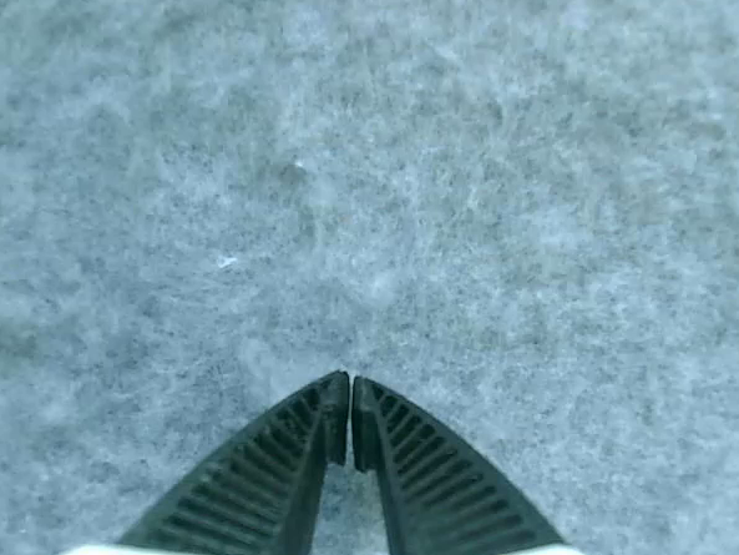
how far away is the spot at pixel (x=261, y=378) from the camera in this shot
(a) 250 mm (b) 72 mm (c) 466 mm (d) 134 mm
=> (d) 134 mm
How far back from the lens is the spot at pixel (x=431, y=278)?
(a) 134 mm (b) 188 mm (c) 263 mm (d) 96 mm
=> (a) 134 mm
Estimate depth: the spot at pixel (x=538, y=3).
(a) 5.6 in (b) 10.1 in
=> (a) 5.6 in
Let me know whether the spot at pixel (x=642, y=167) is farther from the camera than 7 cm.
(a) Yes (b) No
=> (a) Yes
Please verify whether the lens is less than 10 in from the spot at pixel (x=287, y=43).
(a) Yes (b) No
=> (a) Yes
